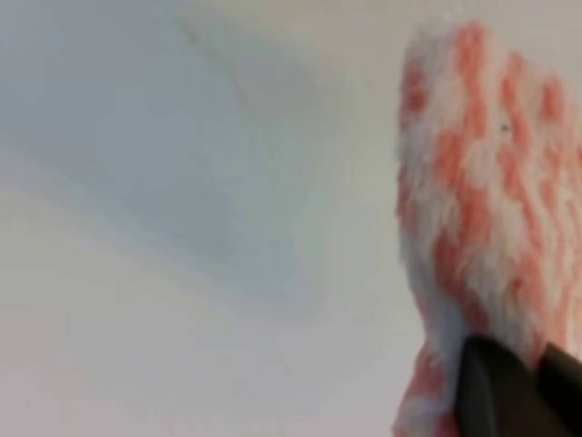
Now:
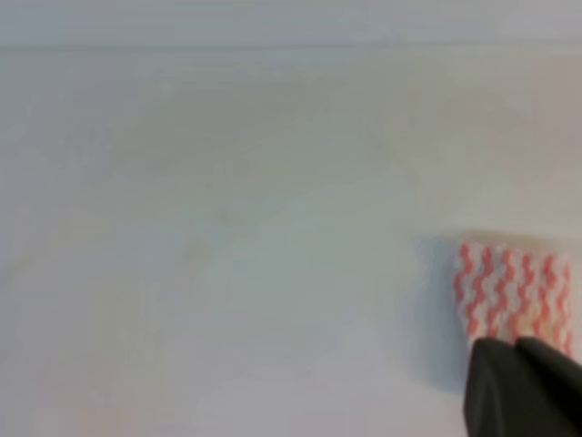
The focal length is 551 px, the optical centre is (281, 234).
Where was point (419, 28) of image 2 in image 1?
out of view
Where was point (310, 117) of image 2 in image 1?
out of view
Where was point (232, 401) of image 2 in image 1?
out of view
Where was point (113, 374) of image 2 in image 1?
out of view
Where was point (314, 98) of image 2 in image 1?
out of view
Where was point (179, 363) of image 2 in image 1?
out of view
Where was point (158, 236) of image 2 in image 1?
out of view
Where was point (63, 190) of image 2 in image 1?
out of view
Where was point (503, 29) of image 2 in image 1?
out of view
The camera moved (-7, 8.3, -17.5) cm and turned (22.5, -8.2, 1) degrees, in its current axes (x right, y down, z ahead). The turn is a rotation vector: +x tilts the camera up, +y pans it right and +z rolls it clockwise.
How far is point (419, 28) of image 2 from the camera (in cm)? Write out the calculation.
Same point in image 1: out of view, so can't triangulate
Depth ≈ 49.5 cm
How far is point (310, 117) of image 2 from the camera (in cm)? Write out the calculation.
Same point in image 1: out of view, so can't triangulate
Depth ≈ 50.0 cm
